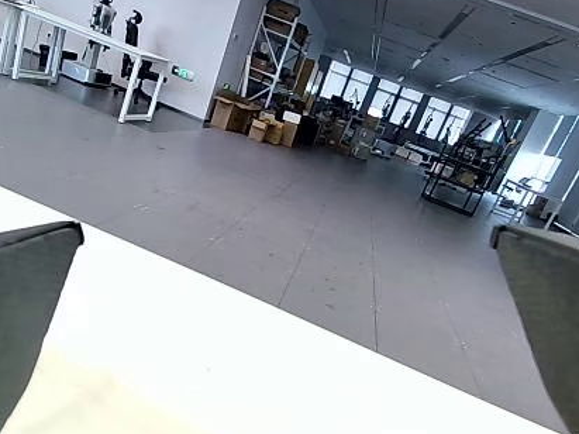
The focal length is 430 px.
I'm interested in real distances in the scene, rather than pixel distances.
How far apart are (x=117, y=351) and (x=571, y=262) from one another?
332 mm

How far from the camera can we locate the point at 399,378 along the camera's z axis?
0.409 metres

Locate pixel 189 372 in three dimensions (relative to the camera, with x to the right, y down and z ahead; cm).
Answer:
(-7.7, 12.0, 33.5)

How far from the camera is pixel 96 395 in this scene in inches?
11.42

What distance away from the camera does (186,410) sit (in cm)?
30.1

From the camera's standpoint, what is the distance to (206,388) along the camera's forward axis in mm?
324

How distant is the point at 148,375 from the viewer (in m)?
0.319

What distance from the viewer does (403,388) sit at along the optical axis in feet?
1.304

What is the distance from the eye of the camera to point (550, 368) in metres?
0.076

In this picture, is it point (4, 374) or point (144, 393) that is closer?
point (4, 374)

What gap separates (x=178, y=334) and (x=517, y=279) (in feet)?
1.080

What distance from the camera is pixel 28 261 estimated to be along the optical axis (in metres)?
0.078

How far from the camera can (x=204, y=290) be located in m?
0.442

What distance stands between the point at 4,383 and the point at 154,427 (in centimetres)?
23.8

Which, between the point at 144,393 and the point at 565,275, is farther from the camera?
the point at 144,393

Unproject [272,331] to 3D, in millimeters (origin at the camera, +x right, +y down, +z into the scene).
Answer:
(-16, 110, 413)

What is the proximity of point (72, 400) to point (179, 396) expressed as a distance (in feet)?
0.226

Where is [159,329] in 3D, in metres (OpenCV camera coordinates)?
(-0.111, 0.096, 0.370)

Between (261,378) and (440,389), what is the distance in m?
0.181

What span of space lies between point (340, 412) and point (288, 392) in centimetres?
4.4
